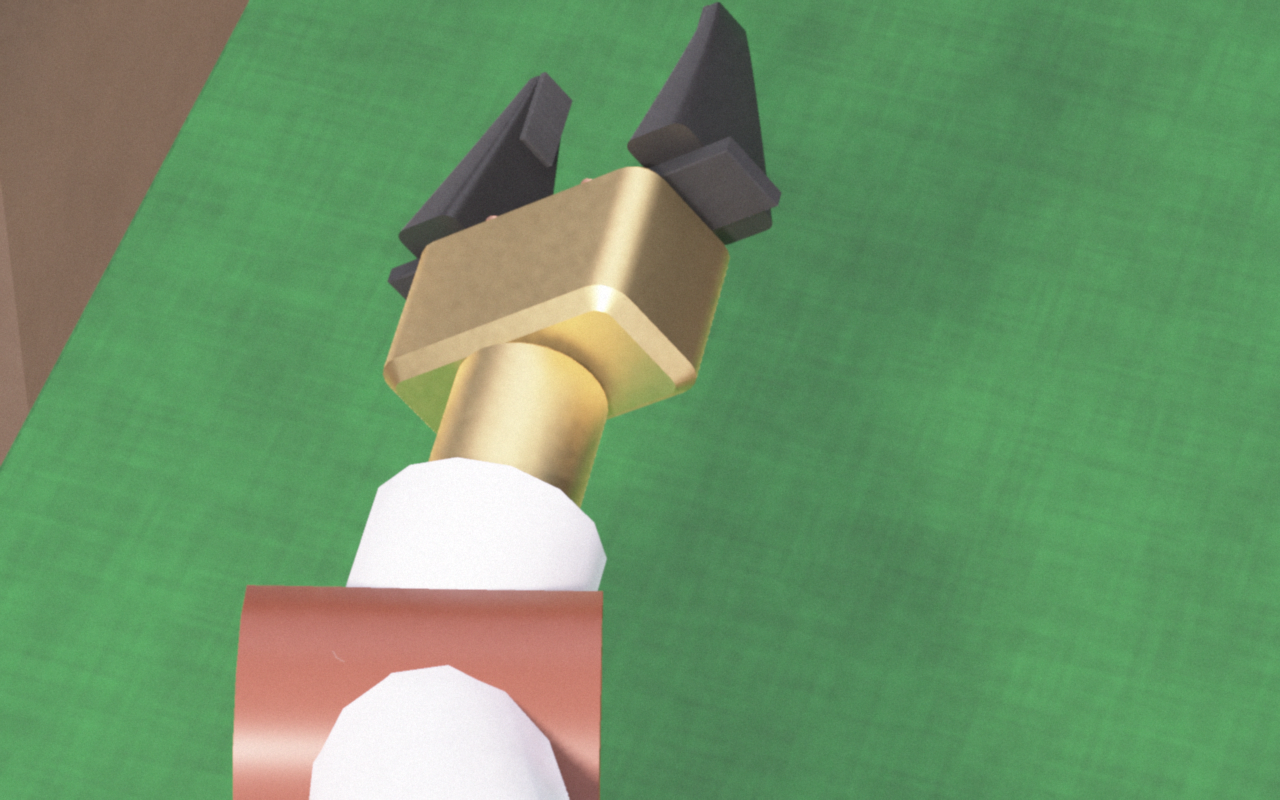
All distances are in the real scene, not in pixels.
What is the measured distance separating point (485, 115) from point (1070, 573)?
302 mm

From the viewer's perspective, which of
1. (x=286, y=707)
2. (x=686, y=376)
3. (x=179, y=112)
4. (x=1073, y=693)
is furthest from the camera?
(x=179, y=112)

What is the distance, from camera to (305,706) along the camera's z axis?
1193 mm

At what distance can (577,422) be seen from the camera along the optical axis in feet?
4.219

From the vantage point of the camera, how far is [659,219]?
1.304 metres

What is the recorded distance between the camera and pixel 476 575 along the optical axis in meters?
1.228

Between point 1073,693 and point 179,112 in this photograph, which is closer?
point 1073,693

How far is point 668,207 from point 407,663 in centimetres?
17.3

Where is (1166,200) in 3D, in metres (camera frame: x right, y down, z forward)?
(0.194, -0.074, 1.803)

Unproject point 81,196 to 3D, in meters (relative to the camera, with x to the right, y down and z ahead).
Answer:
(-0.300, -0.109, 2.626)

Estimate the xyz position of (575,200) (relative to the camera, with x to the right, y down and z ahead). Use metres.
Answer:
(-0.017, -0.054, 1.316)

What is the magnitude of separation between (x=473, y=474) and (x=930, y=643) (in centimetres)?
43.9

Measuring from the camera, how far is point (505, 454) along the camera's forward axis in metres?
1.268

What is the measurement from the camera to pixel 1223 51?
6.090 ft

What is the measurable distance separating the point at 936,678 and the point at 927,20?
0.321 metres

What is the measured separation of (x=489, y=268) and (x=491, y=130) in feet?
0.274

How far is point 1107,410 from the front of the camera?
173.3 cm

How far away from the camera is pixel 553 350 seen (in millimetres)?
1293

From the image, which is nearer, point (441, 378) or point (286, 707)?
point (286, 707)

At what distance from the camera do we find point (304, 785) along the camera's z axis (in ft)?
3.909

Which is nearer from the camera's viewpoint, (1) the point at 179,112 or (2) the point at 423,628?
(2) the point at 423,628

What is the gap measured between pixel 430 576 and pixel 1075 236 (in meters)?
0.610

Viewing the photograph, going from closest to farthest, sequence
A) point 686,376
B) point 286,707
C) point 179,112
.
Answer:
point 286,707, point 686,376, point 179,112
